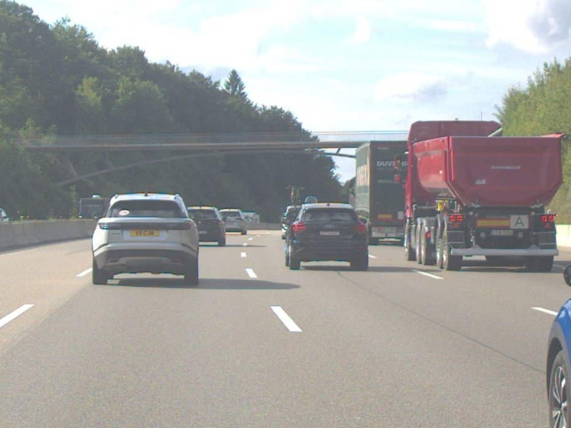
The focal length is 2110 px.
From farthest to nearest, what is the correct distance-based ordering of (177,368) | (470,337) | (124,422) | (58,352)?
(470,337), (58,352), (177,368), (124,422)

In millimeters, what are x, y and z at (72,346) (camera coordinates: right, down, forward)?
(-2181, 1352, 21587)

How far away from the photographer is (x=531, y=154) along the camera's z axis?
45698 millimetres

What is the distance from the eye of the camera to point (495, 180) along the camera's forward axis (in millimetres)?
45648

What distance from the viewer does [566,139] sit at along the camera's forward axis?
45.9 meters

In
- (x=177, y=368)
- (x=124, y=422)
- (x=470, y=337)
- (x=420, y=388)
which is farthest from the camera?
(x=470, y=337)

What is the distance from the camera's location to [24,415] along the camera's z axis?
48.0 feet

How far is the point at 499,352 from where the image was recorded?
21134mm

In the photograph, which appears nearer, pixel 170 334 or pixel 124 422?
pixel 124 422

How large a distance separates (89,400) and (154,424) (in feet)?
5.74

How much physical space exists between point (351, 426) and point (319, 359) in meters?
5.59

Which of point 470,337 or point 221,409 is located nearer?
point 221,409

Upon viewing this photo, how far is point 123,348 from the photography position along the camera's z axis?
841 inches

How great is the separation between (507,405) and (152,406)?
8.61ft

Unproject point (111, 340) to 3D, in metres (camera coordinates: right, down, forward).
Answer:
(-1.86, 1.34, 22.36)

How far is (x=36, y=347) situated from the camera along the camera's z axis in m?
21.2

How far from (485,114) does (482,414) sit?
40403 millimetres

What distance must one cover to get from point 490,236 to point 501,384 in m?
28.8

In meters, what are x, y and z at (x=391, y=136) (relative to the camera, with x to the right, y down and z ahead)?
(3.91, -2.86, 78.71)

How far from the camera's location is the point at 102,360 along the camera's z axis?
19.7 m

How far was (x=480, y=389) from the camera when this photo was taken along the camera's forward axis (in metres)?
17.0

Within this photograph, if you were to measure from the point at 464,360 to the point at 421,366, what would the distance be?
0.81 meters

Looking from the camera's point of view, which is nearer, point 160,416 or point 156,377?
point 160,416
